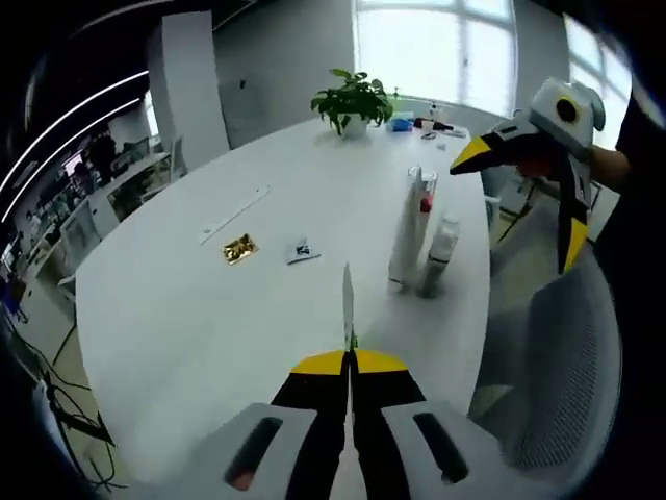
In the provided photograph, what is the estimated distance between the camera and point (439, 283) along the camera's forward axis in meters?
0.33

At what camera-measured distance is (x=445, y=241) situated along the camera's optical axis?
0.782 feet

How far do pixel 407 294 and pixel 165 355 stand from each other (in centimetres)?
40.3

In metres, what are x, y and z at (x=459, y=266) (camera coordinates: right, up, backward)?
(0.220, -0.029, -0.356)

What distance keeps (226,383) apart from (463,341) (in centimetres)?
32.9

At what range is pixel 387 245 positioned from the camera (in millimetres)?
405

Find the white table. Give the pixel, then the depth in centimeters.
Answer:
(187, 313), 30.6 centimeters

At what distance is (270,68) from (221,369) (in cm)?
329.4

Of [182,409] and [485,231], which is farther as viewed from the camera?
[485,231]

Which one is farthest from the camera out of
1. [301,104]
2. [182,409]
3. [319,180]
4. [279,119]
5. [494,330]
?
[279,119]

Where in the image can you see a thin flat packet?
(348, 302)

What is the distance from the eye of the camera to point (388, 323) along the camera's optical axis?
0.29 metres

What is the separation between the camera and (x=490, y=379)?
21.1 cm

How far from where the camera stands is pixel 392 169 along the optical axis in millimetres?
669

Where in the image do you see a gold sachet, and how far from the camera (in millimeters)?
(239,249), 412 millimeters

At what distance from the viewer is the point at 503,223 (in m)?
1.72

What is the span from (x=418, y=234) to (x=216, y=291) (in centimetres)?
33.8

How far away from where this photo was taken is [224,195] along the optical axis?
0.61 m

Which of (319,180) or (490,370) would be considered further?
(319,180)

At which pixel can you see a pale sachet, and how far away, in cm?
[302,251], 40.1 cm

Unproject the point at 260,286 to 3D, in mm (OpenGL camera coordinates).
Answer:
(-126, -60, -343)
